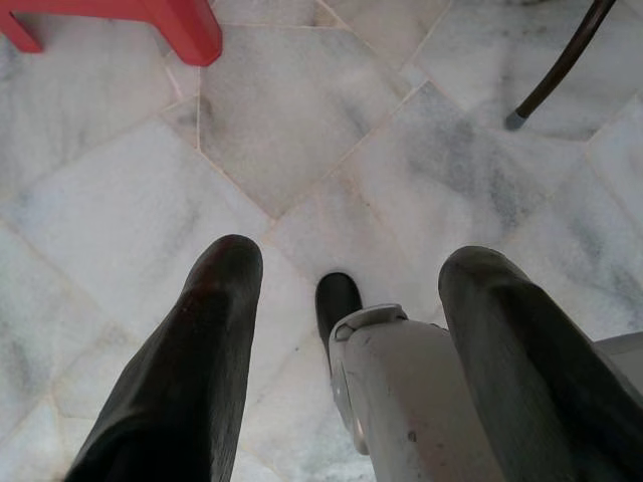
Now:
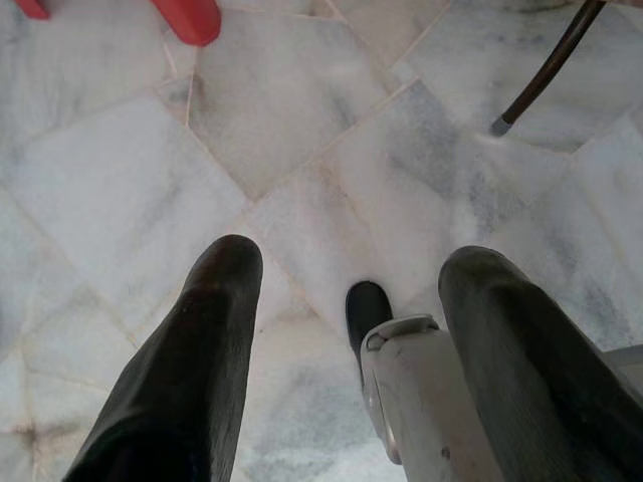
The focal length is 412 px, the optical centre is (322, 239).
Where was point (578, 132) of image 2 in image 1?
[590, 119]
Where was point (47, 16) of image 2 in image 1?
[41, 49]
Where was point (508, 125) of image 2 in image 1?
[523, 118]
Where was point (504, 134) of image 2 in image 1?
[519, 128]
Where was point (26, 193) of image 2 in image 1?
[39, 234]
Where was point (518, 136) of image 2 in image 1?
[533, 128]
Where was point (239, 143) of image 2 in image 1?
[254, 161]
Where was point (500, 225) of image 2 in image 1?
[524, 219]
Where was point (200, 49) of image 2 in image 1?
[204, 69]
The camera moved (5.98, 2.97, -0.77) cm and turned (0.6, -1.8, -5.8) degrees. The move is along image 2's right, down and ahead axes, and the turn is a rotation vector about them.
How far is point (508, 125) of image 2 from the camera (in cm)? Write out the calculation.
Match in image 1: (523, 118)
Lens distortion: small
With the camera's turn undone = (523, 118) rotated by (-0.6, 1.8, 5.8) degrees = (550, 143)
Shift in x = 550 - 508 = 42 px
Pixels from centre = 550 - 322 = 228 px
Depth = (focal length * move right - pixels from centre * move ahead) / shift = (412 * 5.98 - 228 * (-0.77)) / 42 = (2463.76 - (-175.56)) / 42 = 2639.32 / 42 = 62.8 cm
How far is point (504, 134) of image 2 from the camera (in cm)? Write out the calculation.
Match in image 1: (519, 128)
Lens distortion: small
With the camera's turn undone = (519, 128) rotated by (-0.6, 1.8, 5.8) degrees = (545, 152)
Shift in x = 545 - 504 = 41 px
Pixels from centre = 545 - 322 = 223 px
Depth = (focal length * move right - pixels from centre * move ahead) / shift = (412 * 5.98 - 223 * (-0.77)) / 41 = (2463.76 - (-171.71)) / 41 = 2635.47 / 41 = 64.3 cm
